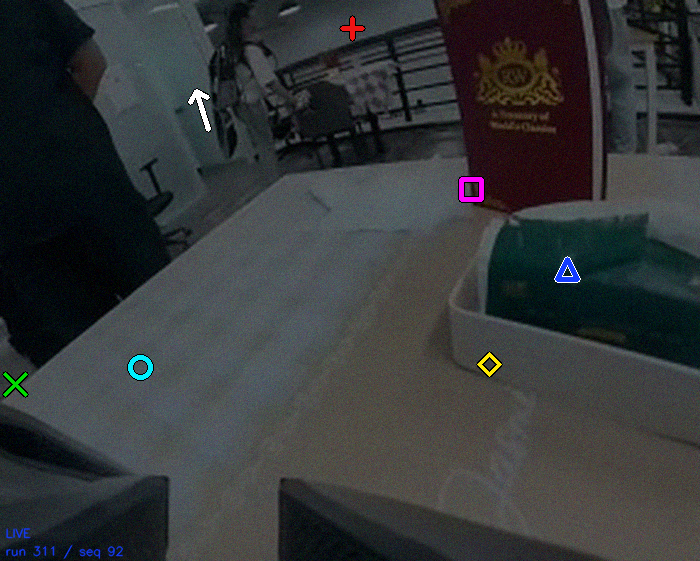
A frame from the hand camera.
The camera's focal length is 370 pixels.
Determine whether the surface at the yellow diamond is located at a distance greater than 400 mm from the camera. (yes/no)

No.

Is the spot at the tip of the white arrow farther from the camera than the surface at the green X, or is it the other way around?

The spot at the tip of the white arrow.

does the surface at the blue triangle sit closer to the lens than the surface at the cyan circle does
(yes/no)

Yes.

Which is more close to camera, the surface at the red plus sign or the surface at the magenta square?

The surface at the magenta square.

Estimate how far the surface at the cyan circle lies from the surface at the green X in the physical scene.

Approx. 2317 mm.

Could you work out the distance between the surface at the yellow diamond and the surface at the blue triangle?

Approx. 91 mm.

